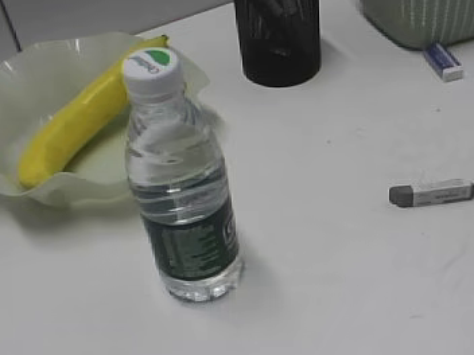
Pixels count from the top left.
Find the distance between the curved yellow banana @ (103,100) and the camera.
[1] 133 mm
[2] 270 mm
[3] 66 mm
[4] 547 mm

[4] 547 mm

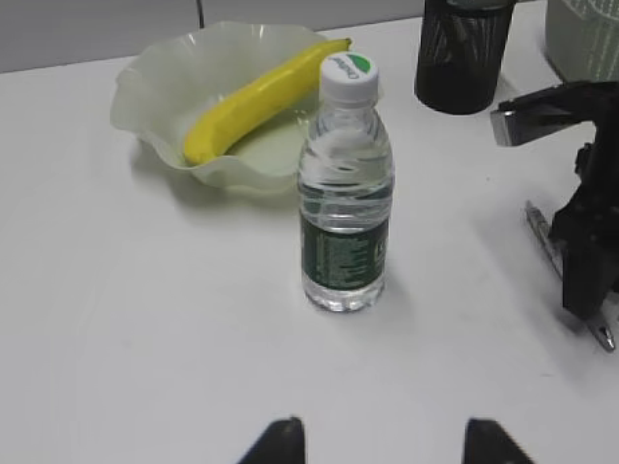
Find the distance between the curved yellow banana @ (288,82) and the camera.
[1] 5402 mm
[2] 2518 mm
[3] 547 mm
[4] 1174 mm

[3] 547 mm

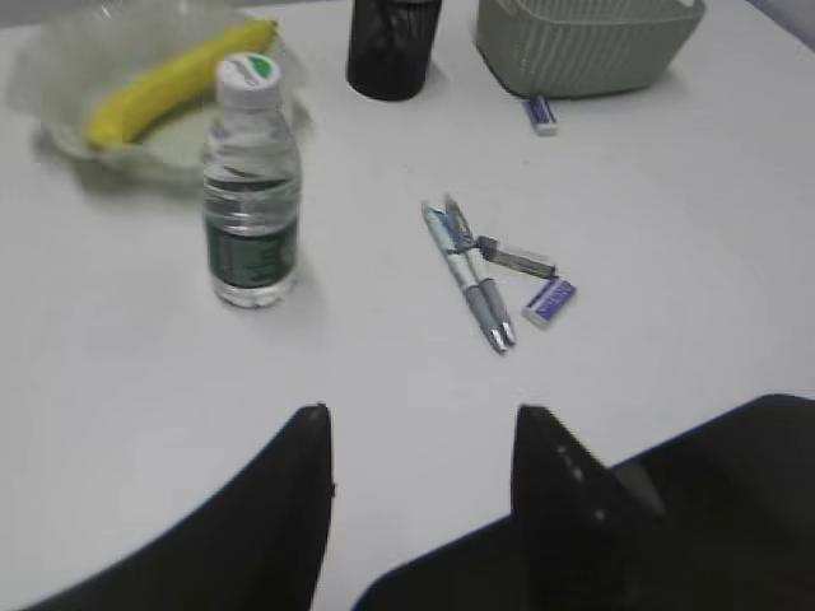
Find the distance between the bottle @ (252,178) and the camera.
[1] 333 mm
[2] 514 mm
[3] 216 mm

[1] 333 mm

